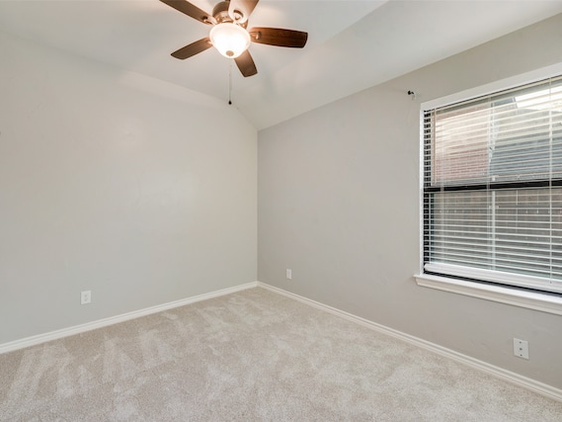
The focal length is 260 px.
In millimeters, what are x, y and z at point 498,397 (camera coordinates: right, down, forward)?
(1335, 1151, 1657)

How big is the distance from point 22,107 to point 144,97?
1.02m

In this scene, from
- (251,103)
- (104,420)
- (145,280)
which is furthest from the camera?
(251,103)

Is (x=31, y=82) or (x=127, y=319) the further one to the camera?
(x=127, y=319)

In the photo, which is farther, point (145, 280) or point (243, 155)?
point (243, 155)

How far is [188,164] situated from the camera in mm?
3085

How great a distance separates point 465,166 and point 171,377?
2691 millimetres

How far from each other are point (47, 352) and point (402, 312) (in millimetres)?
2964

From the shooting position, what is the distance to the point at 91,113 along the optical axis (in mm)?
2391

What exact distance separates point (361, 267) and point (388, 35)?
79.6 inches

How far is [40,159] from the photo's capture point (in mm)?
2130

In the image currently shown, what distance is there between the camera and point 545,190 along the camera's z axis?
1.77 m

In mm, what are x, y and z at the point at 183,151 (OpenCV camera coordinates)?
(-1175, -709, 3035)

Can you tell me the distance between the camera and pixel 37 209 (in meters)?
2.12

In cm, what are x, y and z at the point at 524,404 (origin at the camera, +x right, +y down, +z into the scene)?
(145, 115, 161)

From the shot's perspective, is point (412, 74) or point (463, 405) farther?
point (412, 74)

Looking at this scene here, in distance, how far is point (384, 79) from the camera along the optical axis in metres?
2.42

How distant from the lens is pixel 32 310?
2.10 metres

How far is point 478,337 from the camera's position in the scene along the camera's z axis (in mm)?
1936

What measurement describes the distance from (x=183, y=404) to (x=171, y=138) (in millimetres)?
2539

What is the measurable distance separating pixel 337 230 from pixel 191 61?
7.45 feet

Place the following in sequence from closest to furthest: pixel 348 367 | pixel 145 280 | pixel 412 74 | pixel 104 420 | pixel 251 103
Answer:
1. pixel 104 420
2. pixel 348 367
3. pixel 412 74
4. pixel 145 280
5. pixel 251 103

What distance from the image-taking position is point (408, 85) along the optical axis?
7.52 feet
